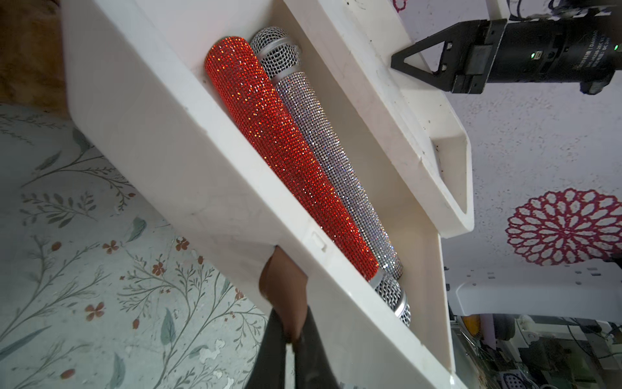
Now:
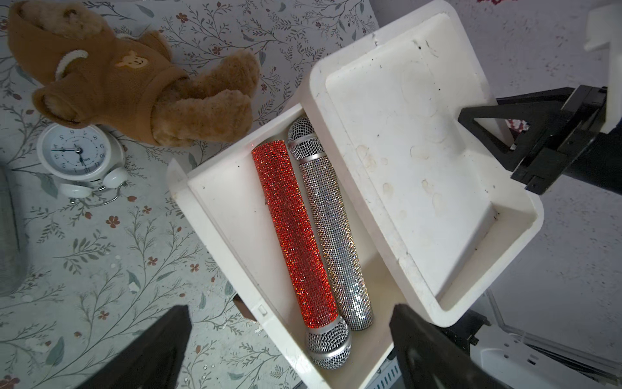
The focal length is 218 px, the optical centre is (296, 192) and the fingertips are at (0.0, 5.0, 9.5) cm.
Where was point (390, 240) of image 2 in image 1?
[408, 138]
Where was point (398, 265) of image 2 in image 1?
[421, 166]
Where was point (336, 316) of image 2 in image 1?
[377, 264]
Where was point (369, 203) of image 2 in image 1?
[380, 95]
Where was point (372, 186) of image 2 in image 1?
[378, 80]
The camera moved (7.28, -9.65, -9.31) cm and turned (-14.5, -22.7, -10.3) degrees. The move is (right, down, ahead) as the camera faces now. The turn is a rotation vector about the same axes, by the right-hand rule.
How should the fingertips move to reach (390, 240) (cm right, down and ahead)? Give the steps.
Same point in image 1: (408, 138)
Lens distortion: small
Corrected for the turn = (408, 138) rotated by (14.5, 22.7, 10.3) degrees = (602, 80)
Parallax in x = 602 − 390 = 212 px
Pixels from centre = 602 − 296 = 306 px
Depth = (focal length × move right − pixels from centre × move ahead) / parallax = (218 × 7.28 − 306 × (-9.31)) / 212 = (1587.04 − (-2848.86)) / 212 = 4435.9 / 212 = 20.9 cm
Right of the camera ≈ 9.1 cm
Down from the camera ≈ 4.3 cm
From the fingertips = (right, down, depth) − fingertips = (9.1, 4.3, 20.9) − (0.0, 5.0, 9.5) = (9.1, -0.7, 11.4) cm
Between the fingers? no
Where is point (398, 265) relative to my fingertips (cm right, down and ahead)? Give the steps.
Same point in image 1: (421, 166)
Lens distortion: small
Corrected for the turn = (421, 166) rotated by (14.5, 22.7, 10.3) degrees = (608, 127)
Parallax in x = 608 − 398 = 210 px
Pixels from centre = 608 − 296 = 312 px
Depth = (focal length × move right − pixels from centre × move ahead) / parallax = (218 × 7.28 − 312 × (-9.31)) / 210 = (1587.04 − (-2904.72)) / 210 = 4491.76 / 210 = 21.4 cm
Right of the camera ≈ 10.1 cm
Down from the camera ≈ 6.7 cm
From the fingertips = (right, down, depth) − fingertips = (10.1, 6.7, 21.4) − (0.0, 5.0, 9.5) = (10.1, 1.7, 11.9) cm
Between the fingers? no
